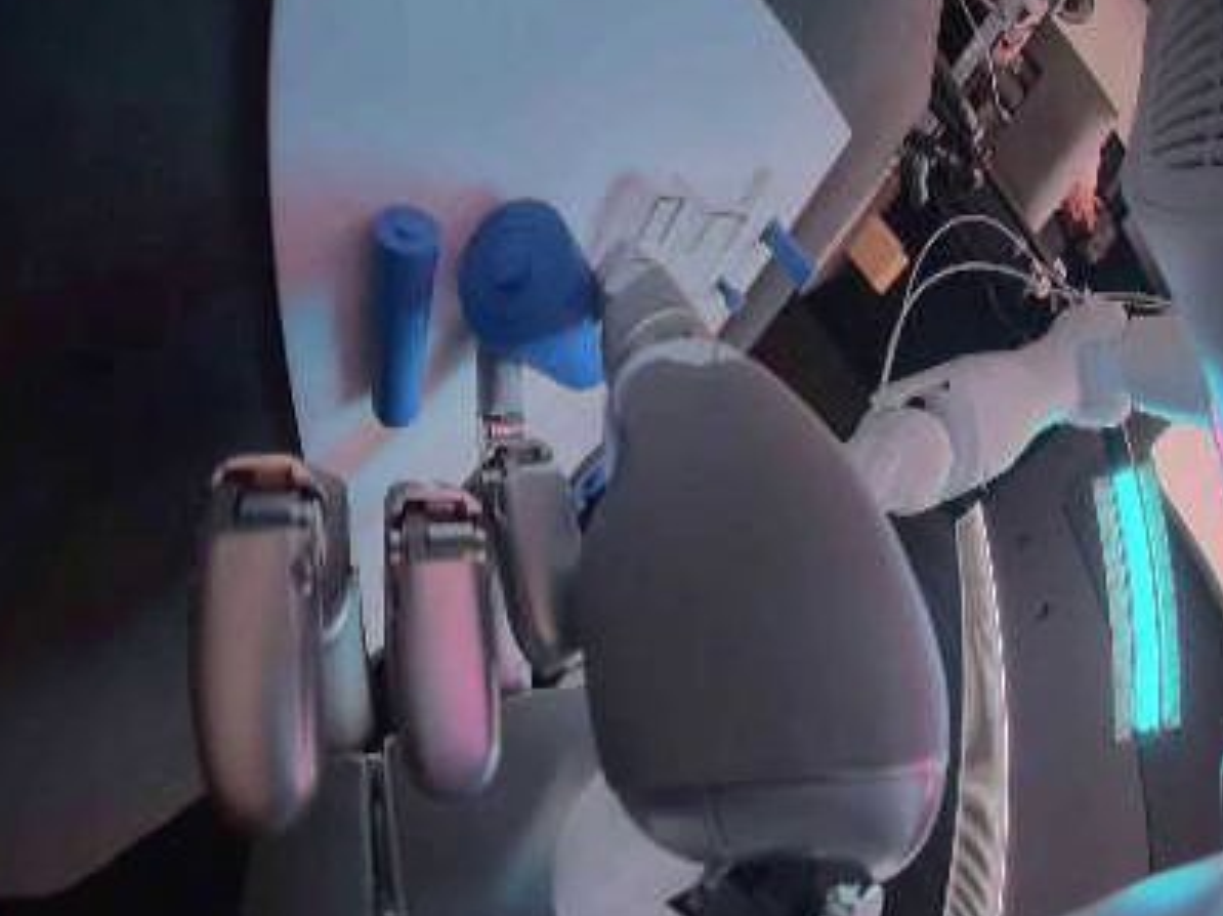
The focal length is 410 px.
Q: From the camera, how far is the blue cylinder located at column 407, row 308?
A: I'd estimate 83 millimeters.
